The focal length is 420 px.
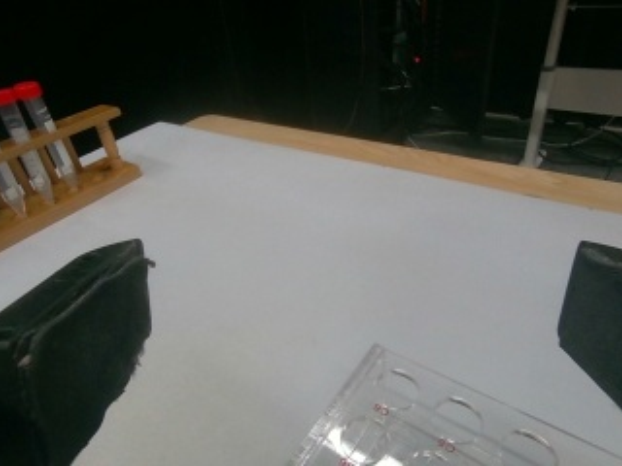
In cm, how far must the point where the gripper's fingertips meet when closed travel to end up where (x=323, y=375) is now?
16.3

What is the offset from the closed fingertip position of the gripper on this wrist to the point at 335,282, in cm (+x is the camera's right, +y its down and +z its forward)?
(1.0, 3.1, 21.0)

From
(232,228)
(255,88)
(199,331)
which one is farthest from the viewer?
(255,88)

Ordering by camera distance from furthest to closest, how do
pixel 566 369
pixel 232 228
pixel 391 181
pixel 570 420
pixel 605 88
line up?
pixel 605 88 > pixel 391 181 > pixel 232 228 > pixel 566 369 > pixel 570 420

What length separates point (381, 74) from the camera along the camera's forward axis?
1.744m

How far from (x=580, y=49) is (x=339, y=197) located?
1.657 metres

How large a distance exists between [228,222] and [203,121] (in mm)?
377

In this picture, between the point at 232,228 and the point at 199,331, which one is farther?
the point at 232,228

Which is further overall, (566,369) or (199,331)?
(199,331)

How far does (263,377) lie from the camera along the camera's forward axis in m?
0.258

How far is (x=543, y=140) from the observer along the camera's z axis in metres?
1.821

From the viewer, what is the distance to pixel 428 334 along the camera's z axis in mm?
272

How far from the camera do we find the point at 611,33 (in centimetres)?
152.2

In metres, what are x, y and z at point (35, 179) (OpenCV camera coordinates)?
(-0.286, -0.056, 0.437)

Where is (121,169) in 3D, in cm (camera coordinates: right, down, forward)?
(-22.5, -7.5, 50.1)

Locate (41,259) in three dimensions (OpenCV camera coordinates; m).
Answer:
(-0.248, 0.024, 0.387)

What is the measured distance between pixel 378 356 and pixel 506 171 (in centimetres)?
37.3

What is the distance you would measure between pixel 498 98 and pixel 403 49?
502 mm

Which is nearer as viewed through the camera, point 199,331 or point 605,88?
point 199,331

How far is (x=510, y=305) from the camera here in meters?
0.284

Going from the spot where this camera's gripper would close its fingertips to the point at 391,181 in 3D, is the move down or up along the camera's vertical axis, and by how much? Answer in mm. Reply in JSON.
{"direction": "up", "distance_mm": 60}

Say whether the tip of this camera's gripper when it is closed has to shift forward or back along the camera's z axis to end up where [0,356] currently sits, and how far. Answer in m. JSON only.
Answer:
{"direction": "back", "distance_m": 0.058}

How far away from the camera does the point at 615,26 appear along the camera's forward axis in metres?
1.506

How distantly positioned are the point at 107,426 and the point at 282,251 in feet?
0.589

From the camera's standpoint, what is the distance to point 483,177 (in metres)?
0.467

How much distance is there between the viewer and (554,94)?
4.923ft

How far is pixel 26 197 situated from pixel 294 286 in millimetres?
342
